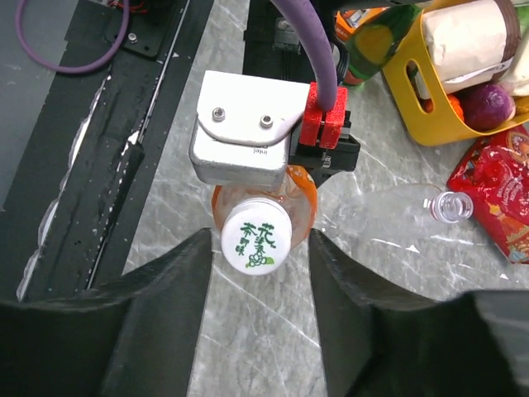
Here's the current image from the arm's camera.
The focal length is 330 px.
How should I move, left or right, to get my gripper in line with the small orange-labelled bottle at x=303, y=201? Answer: right
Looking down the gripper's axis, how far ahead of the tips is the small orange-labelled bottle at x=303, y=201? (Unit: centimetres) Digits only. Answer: 2.9
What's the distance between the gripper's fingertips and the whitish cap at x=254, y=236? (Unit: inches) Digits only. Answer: 0.6
